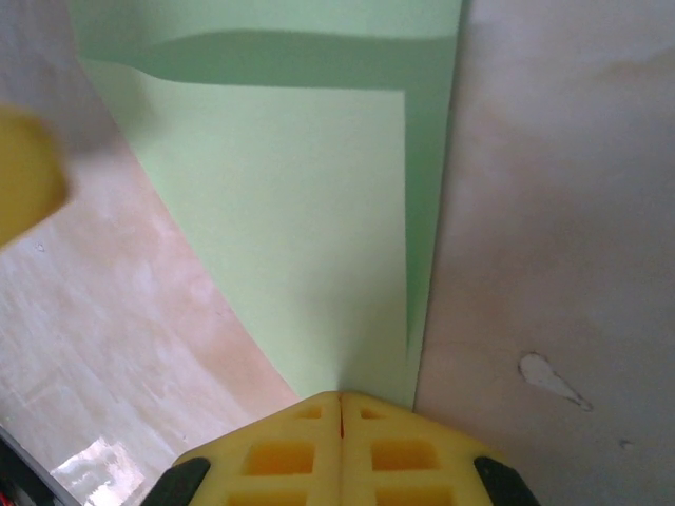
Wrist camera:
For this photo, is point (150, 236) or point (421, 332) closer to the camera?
point (421, 332)
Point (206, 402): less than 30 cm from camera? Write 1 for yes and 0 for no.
1
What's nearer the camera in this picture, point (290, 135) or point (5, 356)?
point (290, 135)
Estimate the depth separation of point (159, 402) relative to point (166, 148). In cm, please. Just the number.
5
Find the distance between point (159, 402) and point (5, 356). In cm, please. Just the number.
16
